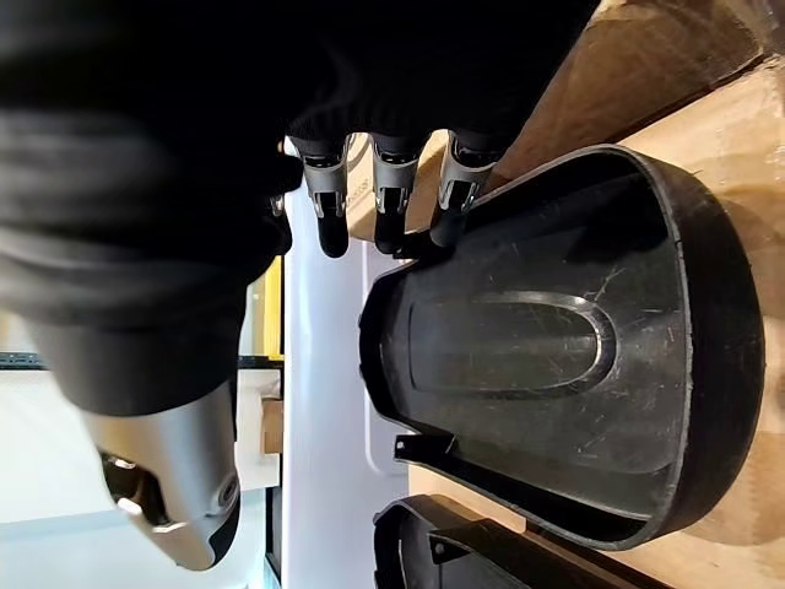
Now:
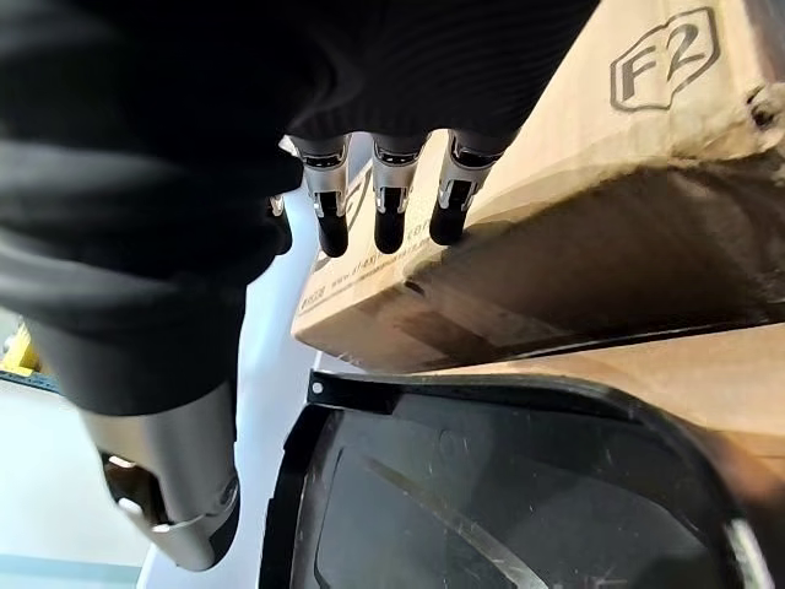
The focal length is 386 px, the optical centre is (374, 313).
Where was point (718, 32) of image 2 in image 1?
out of view
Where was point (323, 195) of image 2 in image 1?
on the gripper
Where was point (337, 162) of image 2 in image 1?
on the gripper
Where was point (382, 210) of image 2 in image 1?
on the gripper
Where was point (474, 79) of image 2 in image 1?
on the gripper
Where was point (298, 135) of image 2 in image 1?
on the gripper
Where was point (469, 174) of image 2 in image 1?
on the gripper
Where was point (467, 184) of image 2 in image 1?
on the gripper
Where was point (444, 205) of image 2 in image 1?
on the gripper
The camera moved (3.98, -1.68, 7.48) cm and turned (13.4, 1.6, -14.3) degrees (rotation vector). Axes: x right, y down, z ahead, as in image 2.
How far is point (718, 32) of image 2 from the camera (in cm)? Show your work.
In image 1: out of view, so can't triangulate
Depth by eye ≈ 9.9 cm
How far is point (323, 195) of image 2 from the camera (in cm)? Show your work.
In image 1: it moves with the camera, so can't triangulate
Depth by eye ≈ 14.1 cm
